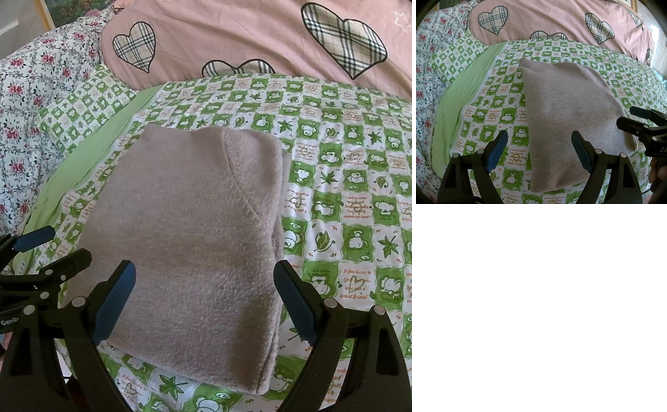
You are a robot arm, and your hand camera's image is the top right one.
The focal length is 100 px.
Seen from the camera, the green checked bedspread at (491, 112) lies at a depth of 9.2 inches.
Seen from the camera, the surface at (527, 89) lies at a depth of 7.4 inches.
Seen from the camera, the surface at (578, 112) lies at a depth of 6.2 inches.
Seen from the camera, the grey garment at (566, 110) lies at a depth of 6.3 inches.
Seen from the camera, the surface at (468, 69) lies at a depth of 14.8 inches.
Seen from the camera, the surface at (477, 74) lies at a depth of 13.6 inches.
